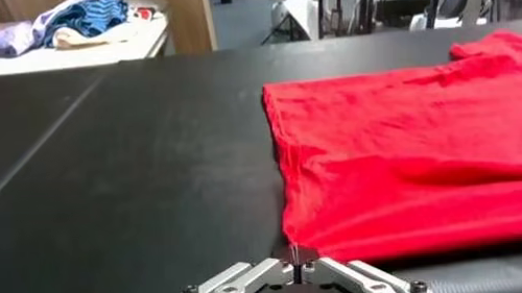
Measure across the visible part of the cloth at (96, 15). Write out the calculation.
Actual size ≈ 19.5 cm
Endpoints: (45, 32), (126, 6)
Size in pixels = √((126 − 45)² + (32 − 6)²) = 85 px
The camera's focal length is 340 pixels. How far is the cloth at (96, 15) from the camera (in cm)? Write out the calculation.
Depth = focal length × actual size ÷ size in pixels = 340 × 19.5 ÷ 85 = 78.0 cm
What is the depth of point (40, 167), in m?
0.363
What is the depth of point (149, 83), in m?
0.544
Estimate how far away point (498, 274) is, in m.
0.210
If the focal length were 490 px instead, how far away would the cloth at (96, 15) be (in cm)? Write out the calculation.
Depth = focal length × actual size ÷ size in pixels = 490 × 19.5 ÷ 85 = 112.4 cm
